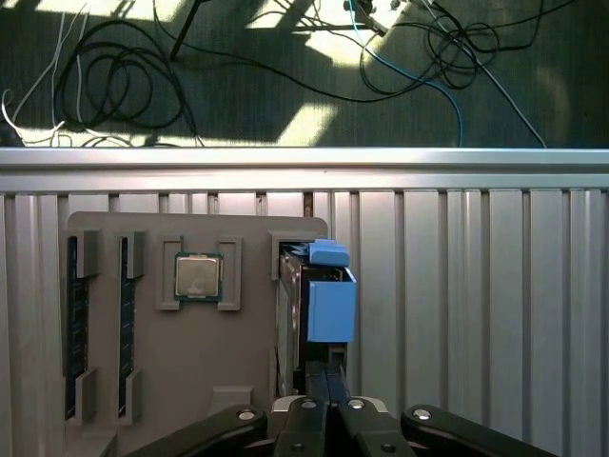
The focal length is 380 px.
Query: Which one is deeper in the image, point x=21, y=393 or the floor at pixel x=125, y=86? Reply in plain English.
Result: Looks like the floor at pixel x=125, y=86.
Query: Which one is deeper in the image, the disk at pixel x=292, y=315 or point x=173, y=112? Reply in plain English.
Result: Looks like point x=173, y=112.
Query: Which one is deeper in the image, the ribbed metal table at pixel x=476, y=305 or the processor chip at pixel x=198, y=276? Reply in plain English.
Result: Looks like the ribbed metal table.
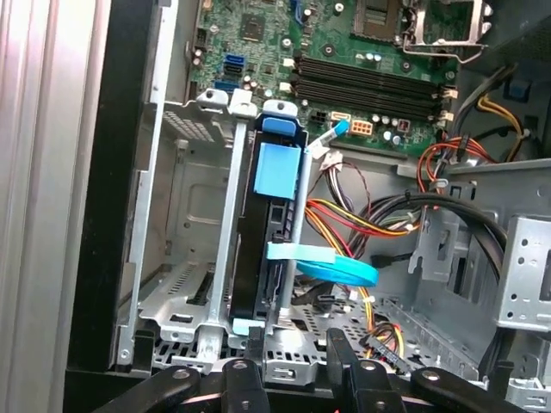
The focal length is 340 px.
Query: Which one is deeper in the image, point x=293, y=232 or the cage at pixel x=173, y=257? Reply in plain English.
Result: Looks like the cage at pixel x=173, y=257.
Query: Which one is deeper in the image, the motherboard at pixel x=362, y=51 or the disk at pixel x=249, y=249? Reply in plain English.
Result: Looks like the motherboard.
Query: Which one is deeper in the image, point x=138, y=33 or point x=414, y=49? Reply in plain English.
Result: Looks like point x=414, y=49.
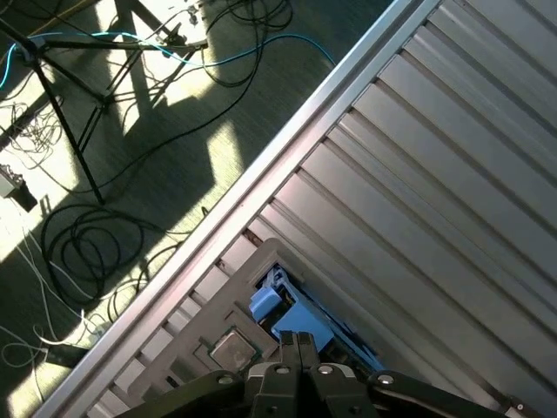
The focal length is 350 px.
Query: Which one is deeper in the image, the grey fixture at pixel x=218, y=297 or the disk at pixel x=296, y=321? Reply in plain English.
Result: Looks like the grey fixture.
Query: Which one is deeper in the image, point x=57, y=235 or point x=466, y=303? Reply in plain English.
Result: Looks like point x=57, y=235.
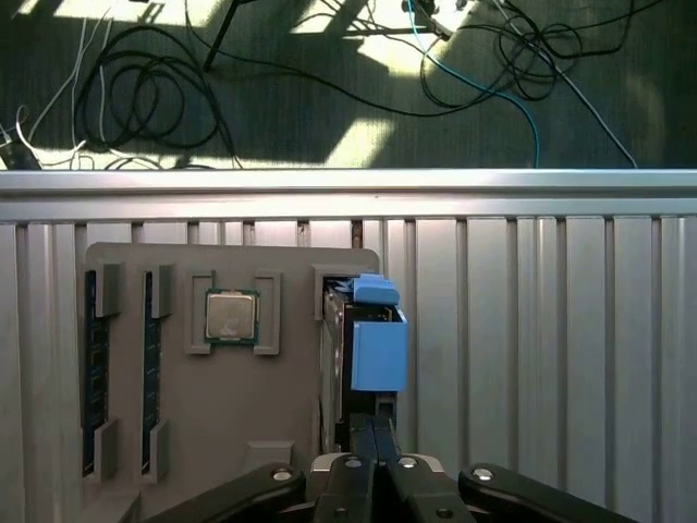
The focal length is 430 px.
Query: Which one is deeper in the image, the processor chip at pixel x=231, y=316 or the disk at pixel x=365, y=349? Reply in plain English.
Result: Looks like the processor chip.
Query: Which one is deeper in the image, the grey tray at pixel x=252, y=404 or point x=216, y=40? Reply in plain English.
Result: Looks like point x=216, y=40.
